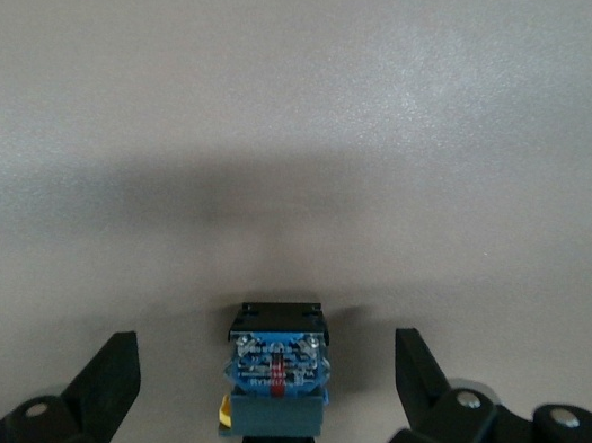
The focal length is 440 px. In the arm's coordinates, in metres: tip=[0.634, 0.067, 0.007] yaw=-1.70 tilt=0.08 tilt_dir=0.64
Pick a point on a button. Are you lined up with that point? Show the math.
Button: at (276, 366)
Going straight down, the gripper lands at: (267, 337)
Offset right in the picture ≈ 0.004 m
Offset up in the picture ≈ -0.002 m
Picture right, in the arm's axes = (cos(yaw), sin(yaw)) = (cos(-1.70), sin(-1.70)) = (-0.129, -0.992)
Picture up, in the arm's axes = (-sin(yaw), cos(yaw)) = (0.992, -0.129)
Move = offset right * picture right + offset up * picture up = 0.004 * (-0.129, -0.992) + (-0.002) * (0.992, -0.129) = (-0.003, -0.004) m
Goal = tip + move = (0.634, 0.067) + (-0.003, -0.004) = (0.631, 0.063) m
Length of the move = sqrt((-0.003)^2 + (-0.004)^2) = 0.005 m
Lined up (within 0.02 m)? 0.005 < 0.02, so yes
